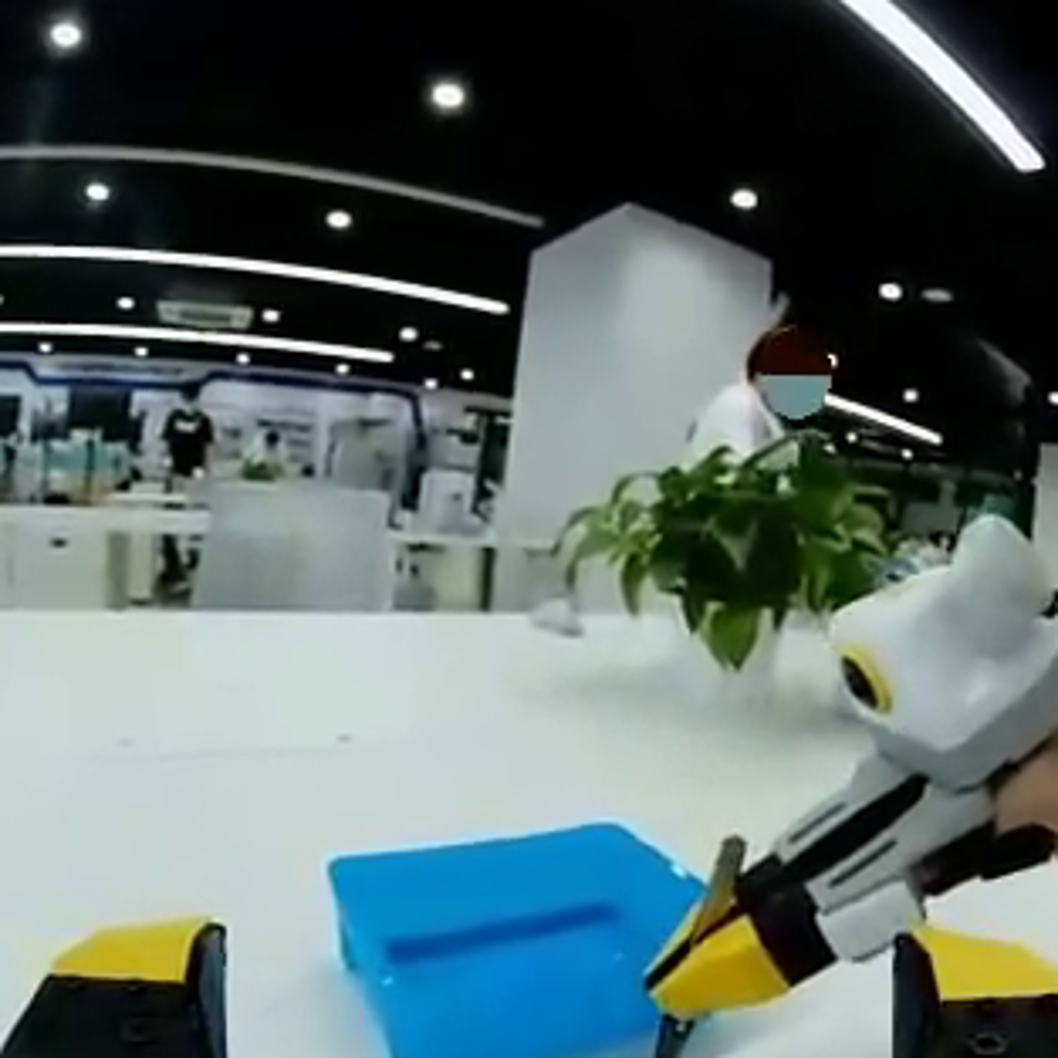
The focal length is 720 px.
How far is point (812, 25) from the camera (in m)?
1.76
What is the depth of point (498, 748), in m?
0.64
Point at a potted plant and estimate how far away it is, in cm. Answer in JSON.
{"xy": [748, 539], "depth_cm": 72.7}
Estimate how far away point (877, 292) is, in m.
3.77
